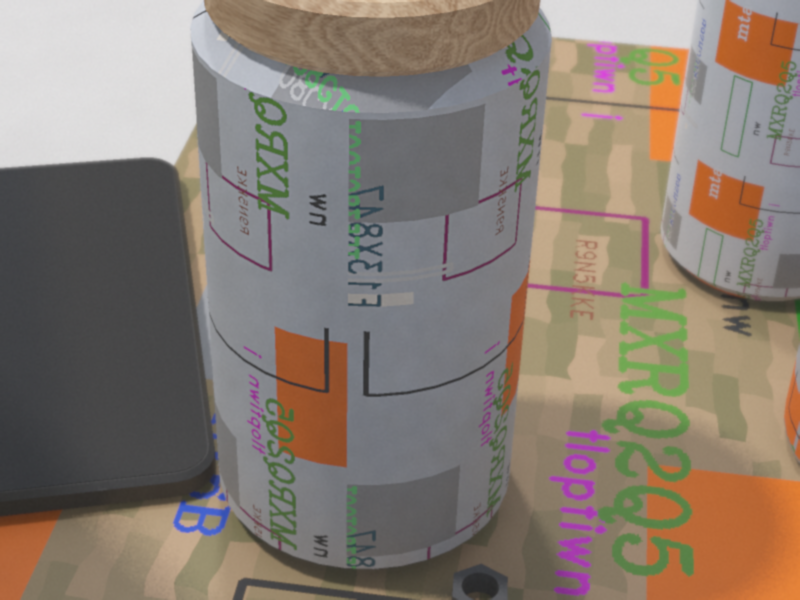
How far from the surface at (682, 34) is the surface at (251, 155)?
approx. 35.3 cm
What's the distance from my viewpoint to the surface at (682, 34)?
approx. 59.6 cm
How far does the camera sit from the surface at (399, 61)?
approx. 26.8 cm
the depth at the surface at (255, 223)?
approx. 29.4 cm
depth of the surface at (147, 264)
approx. 43.8 cm
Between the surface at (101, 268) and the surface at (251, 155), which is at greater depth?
the surface at (101, 268)
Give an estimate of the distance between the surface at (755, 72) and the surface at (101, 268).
approx. 20.0 cm
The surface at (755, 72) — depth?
approx. 39.9 cm
